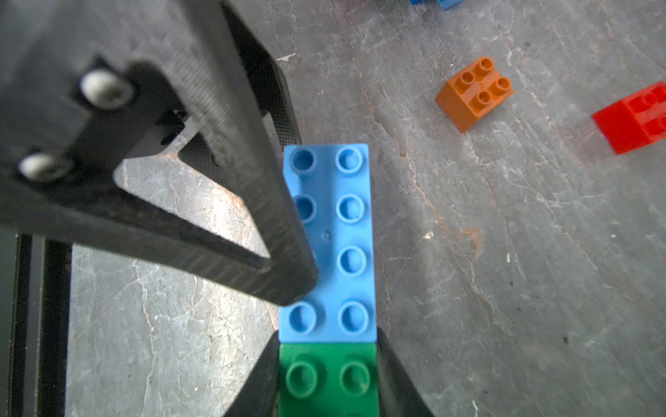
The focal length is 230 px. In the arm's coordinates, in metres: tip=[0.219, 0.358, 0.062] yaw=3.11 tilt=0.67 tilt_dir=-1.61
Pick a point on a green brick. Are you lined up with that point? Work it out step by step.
Green brick: at (327, 372)
Going straight down, the gripper lands at: (328, 341)
Offset right in the image ~ 0.000 m
Offset up in the image ~ -0.001 m
Image right, in the arm's axes = (cos(yaw), sin(yaw)) = (cos(3.11), sin(3.11)) = (-1.000, 0.032)
Image up, in the arm's axes = (-sin(yaw), cos(yaw)) = (-0.032, -1.000)
Move = offset right * image right + offset up * image up = 0.000 * (-1.000, 0.032) + (-0.001) * (-0.032, -1.000) = (0.000, 0.001) m
Target = tip + move = (0.219, 0.358) + (0.000, 0.001) = (0.219, 0.359) m
Length of the move = sqrt(0.000**2 + 0.001**2) = 0.001 m
Lined up (within 0.02 m)? 0.001 < 0.02, so yes
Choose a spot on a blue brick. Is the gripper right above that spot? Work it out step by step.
Blue brick: at (334, 316)
Going straight down, the gripper lands at: (328, 341)
Offset right in the image ~ 0.002 m
Offset up in the image ~ 0.014 m
Image right, in the arm's axes = (cos(yaw), sin(yaw)) = (cos(3.11), sin(3.11)) = (-1.000, 0.032)
Image up, in the arm's axes = (-sin(yaw), cos(yaw)) = (-0.032, -1.000)
Move = offset right * image right + offset up * image up = 0.002 * (-1.000, 0.032) + 0.014 * (-0.032, -1.000) = (-0.002, -0.014) m
Target = tip + move = (0.219, 0.358) + (-0.002, -0.014) = (0.217, 0.344) m
Length of the move = sqrt((-0.002)**2 + (-0.014)**2) = 0.014 m
Lined up (within 0.02 m)? 0.014 < 0.02, so yes
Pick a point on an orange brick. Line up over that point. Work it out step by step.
Orange brick: at (477, 89)
Going straight down, the gripper lands at: (328, 341)
Offset right in the image ~ 0.098 m
Offset up in the image ~ 0.134 m
Image right, in the arm's axes = (cos(yaw), sin(yaw)) = (cos(3.11), sin(3.11)) = (-1.000, 0.032)
Image up, in the arm's axes = (-sin(yaw), cos(yaw)) = (-0.032, -1.000)
Move = offset right * image right + offset up * image up = 0.098 * (-1.000, 0.032) + 0.134 * (-0.032, -1.000) = (-0.102, -0.131) m
Target = tip + move = (0.219, 0.358) + (-0.102, -0.131) = (0.117, 0.227) m
Length of the move = sqrt((-0.102)**2 + (-0.131)**2) = 0.166 m
Lined up before moving (within 0.02 m)? 0.166 >= 0.02, so no
